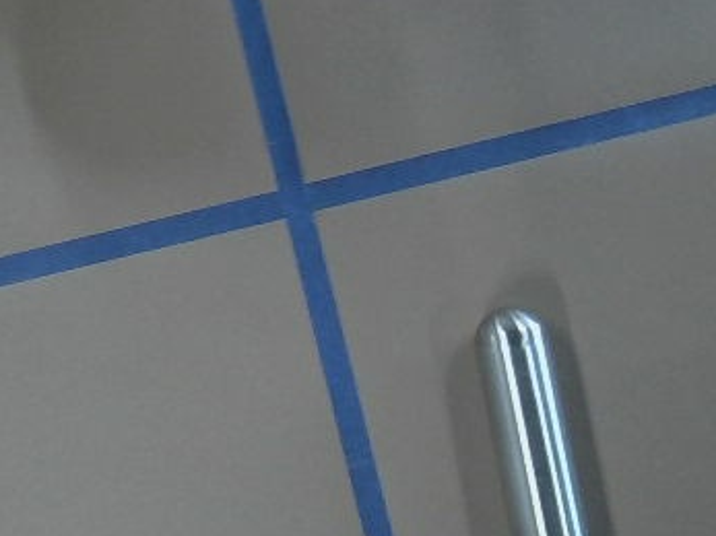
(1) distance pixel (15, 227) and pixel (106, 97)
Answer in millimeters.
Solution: Approximately 54 millimeters.
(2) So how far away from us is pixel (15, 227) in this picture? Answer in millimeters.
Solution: Approximately 327 millimeters.
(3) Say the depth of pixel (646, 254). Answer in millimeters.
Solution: Approximately 333 millimeters.
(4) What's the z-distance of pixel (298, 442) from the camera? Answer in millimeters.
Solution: Approximately 325 millimeters.
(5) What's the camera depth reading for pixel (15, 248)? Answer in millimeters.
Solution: Approximately 327 millimeters.
